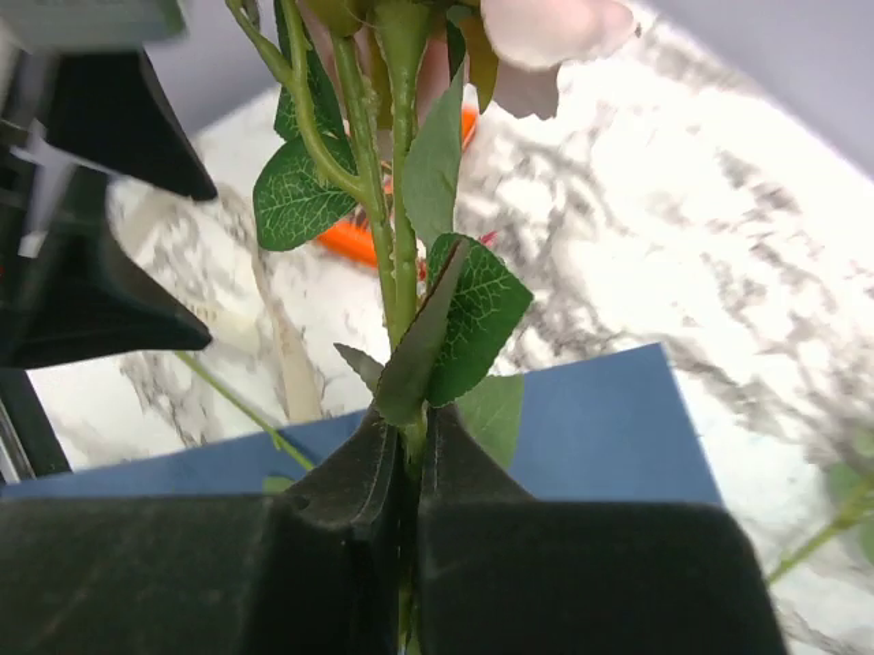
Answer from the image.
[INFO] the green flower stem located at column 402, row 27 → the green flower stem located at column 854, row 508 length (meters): 0.458
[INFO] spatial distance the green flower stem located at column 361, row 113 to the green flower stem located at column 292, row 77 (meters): 0.018
